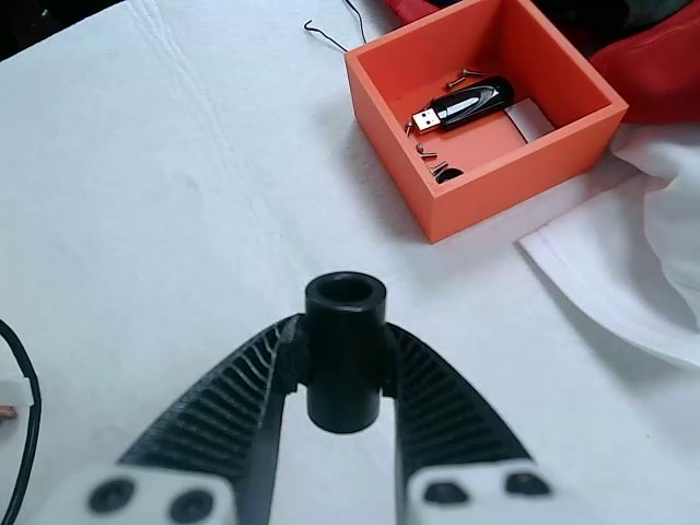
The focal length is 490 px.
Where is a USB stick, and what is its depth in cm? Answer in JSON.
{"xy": [466, 104], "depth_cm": 28.2}
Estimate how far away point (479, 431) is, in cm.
9.2
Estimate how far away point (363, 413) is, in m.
0.136
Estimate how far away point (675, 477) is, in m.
0.210
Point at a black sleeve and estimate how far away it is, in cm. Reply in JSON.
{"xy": [345, 356], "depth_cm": 12.6}
